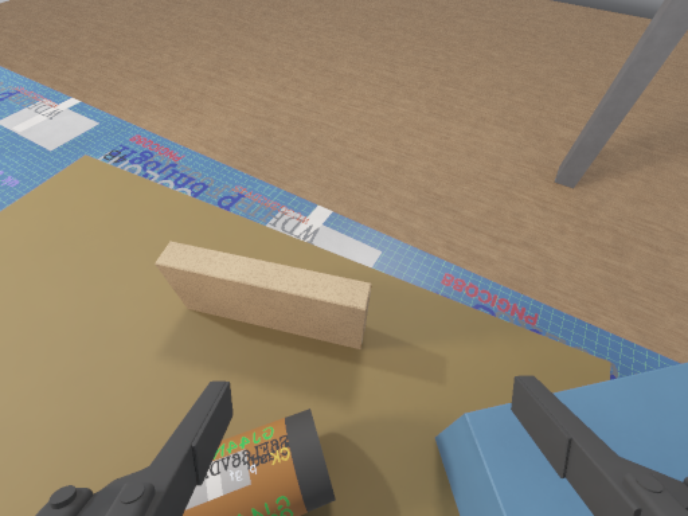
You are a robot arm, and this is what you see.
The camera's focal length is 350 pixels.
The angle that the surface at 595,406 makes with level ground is 0°.
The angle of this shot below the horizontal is 53°.
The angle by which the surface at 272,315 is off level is 90°.
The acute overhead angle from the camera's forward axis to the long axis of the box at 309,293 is 77°.
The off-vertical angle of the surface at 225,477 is 85°.
